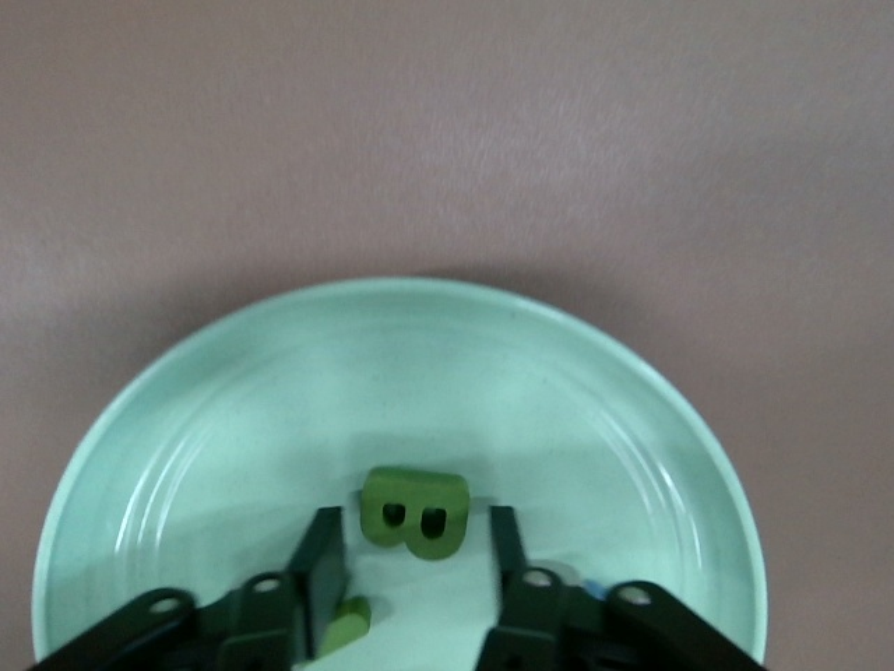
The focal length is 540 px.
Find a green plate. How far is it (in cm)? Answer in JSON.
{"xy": [259, 425], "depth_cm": 15.9}
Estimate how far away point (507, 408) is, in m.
0.159
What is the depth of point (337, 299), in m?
0.137
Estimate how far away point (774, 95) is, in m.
0.149
